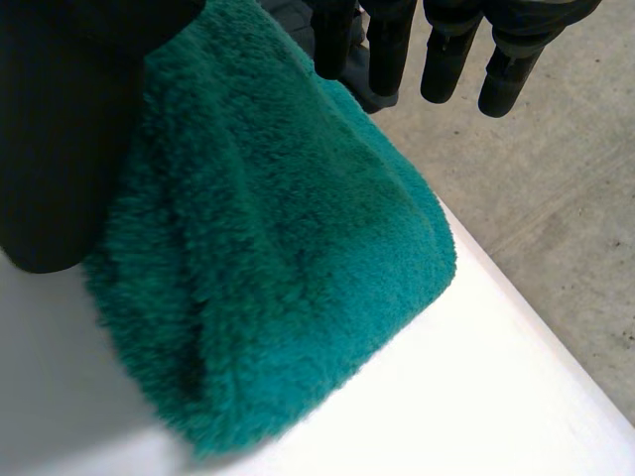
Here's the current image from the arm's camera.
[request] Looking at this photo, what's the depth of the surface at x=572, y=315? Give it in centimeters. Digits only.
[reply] 59.4
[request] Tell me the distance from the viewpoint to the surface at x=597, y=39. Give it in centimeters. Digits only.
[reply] 60.6
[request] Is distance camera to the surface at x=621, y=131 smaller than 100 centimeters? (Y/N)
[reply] Y
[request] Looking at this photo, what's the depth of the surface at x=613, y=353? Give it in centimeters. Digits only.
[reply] 56.2
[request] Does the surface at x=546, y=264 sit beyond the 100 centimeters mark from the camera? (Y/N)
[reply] N
